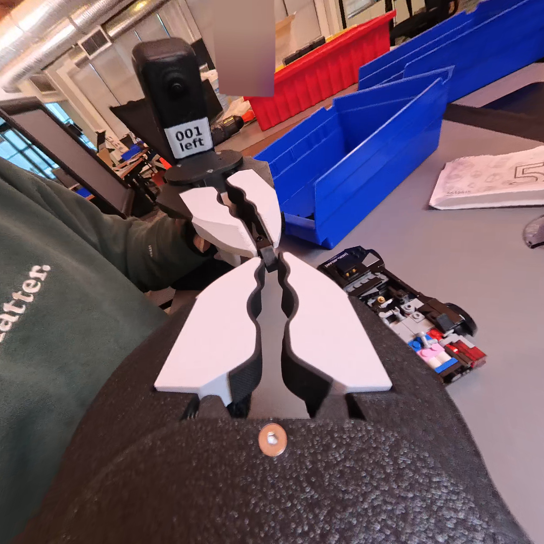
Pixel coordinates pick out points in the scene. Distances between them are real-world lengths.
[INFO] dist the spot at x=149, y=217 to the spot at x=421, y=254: 4.02m
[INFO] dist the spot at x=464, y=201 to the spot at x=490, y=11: 0.60m
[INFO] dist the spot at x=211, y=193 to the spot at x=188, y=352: 0.15m
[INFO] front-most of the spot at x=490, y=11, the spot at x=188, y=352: The spot at x=188, y=352
